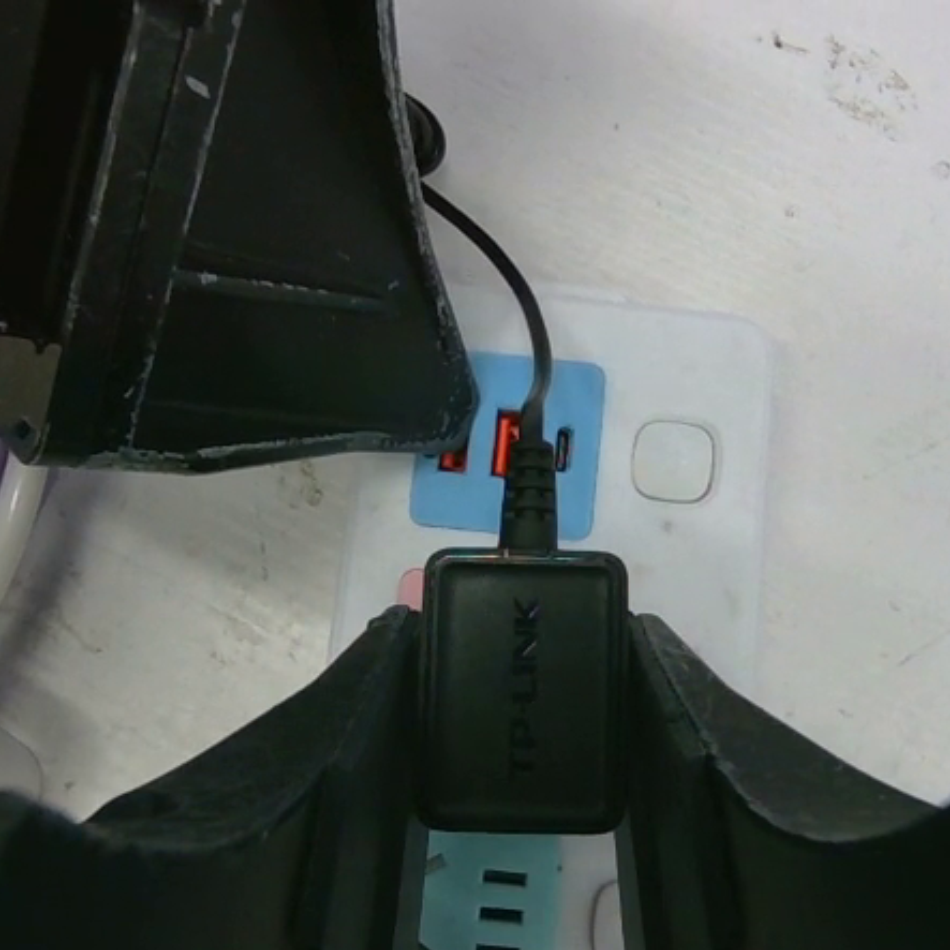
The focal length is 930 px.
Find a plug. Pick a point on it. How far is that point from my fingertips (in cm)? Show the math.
Where the fingertips would meet: at (518, 627), depth ≈ 14.9 cm
Plug: at (522, 723), depth ≈ 11.1 cm
Forward = object depth − fingertip depth = 11.1 − 14.9 = -3.8 cm
Right of the fingertips ≈ 0.1 cm
Down from the fingertips ≈ 0.7 cm
Straight-line distance = √(forward² + right² + down²) = √((-3.8)² + 0.1² + 0.7²) = 3.9 cm
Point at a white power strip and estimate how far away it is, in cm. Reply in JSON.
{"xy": [687, 406], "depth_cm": 16.7}
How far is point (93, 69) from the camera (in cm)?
9.1
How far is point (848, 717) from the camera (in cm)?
19.9
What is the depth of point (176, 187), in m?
0.096
